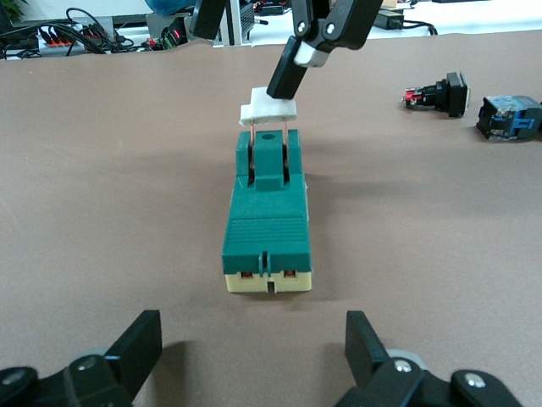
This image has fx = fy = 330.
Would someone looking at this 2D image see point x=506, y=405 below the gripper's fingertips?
Yes.

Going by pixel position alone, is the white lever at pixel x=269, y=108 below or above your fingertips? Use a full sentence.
The white lever at pixel x=269, y=108 appears above the fingertips in the camera image.

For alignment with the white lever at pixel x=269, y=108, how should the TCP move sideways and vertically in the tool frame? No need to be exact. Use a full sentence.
The sideways and vertical offset from the gripper's axis to the white lever at pixel x=269, y=108 is 1 cm right and 12 cm up.

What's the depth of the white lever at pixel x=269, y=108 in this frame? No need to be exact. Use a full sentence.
The depth of the white lever at pixel x=269, y=108 is 23 cm.

